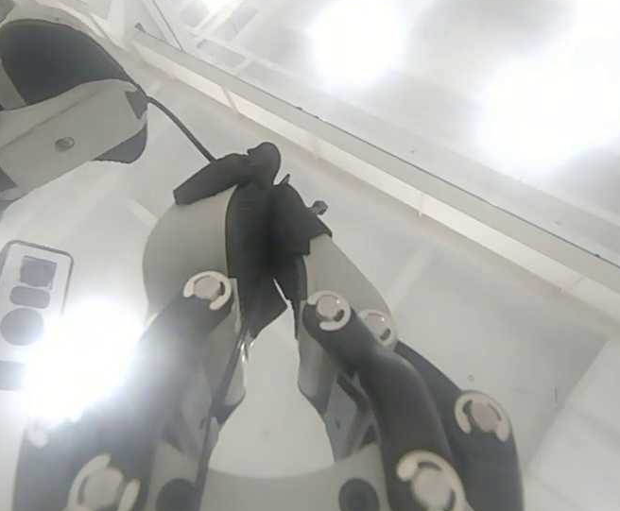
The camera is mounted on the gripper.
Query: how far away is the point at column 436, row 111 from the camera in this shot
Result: Somewhere near 6.12 meters.
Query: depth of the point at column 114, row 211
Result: Its depth is about 7.47 meters.
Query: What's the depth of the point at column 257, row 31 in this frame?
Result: Approximately 7.31 meters.
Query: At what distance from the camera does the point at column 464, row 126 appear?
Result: It's 5.99 meters away.
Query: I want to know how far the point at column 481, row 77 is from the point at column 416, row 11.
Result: Close to 1.65 meters.
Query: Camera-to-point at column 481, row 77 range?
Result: 6.07 meters or so.
